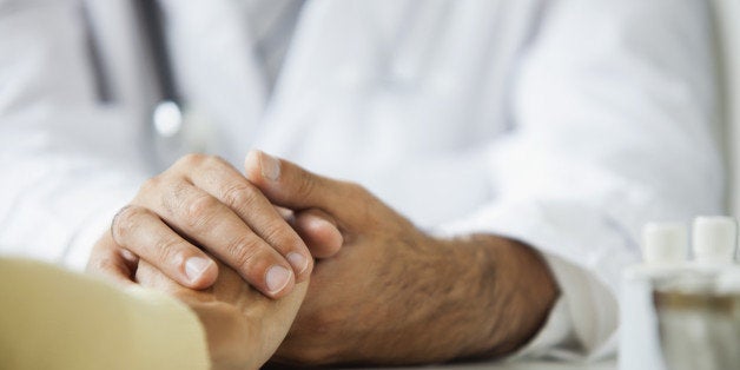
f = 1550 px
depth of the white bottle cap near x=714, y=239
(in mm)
approx. 672 mm

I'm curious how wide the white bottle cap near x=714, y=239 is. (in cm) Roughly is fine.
approx. 2 cm

